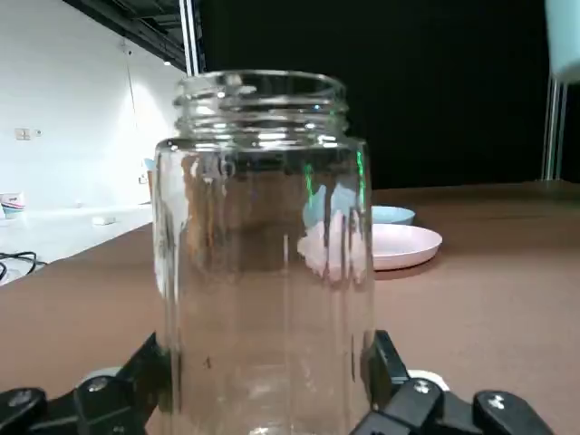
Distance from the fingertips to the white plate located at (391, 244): 39 cm.
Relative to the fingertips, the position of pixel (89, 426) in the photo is lower.
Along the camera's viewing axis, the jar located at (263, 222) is 11 cm out.
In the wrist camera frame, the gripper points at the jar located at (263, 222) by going up.
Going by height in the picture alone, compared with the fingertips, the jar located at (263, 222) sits higher.
